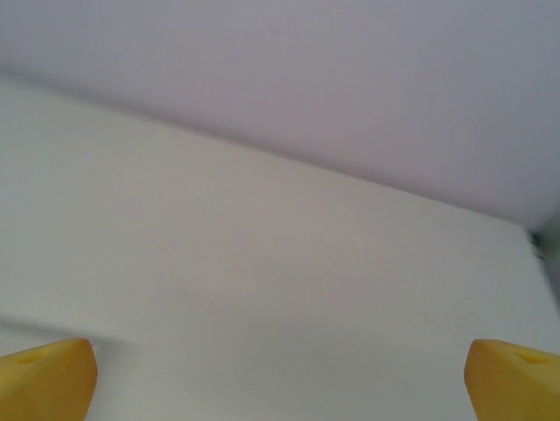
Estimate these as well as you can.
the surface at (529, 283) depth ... 0.475 m
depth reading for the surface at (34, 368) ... 0.074 m
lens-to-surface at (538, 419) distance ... 0.070 m
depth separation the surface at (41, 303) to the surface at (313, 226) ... 0.142 m
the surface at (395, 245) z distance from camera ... 0.482 m
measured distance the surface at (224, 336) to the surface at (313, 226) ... 0.189 m
